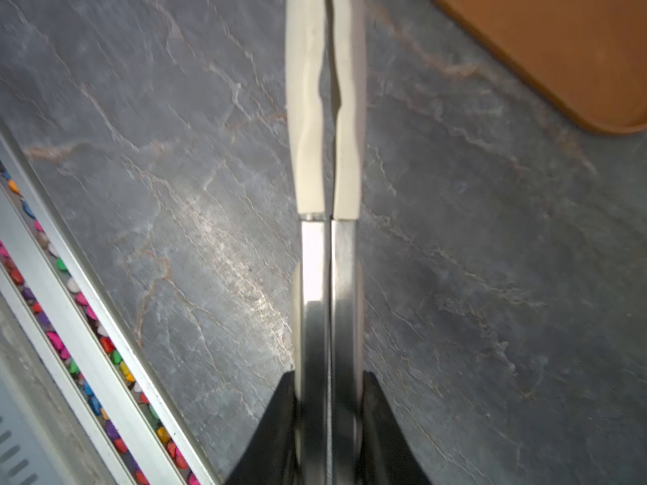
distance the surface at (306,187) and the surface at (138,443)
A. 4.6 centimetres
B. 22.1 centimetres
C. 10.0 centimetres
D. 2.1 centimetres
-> B. 22.1 centimetres
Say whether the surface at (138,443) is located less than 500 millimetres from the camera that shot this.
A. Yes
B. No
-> A. Yes
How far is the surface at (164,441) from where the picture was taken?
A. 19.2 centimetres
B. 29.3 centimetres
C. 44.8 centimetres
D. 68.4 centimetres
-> A. 19.2 centimetres
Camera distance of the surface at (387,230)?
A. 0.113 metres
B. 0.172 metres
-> B. 0.172 metres
